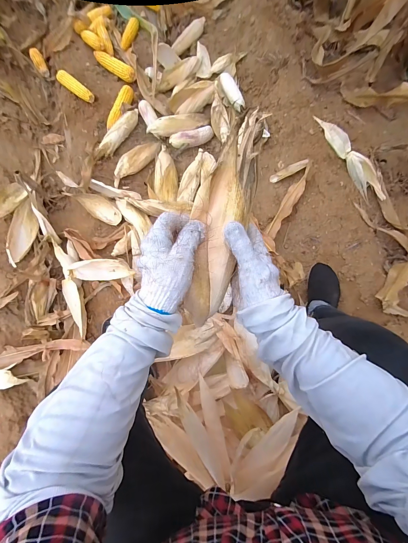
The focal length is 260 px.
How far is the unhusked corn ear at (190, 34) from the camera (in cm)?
113.5
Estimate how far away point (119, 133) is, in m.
0.993
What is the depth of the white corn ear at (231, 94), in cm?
104.7
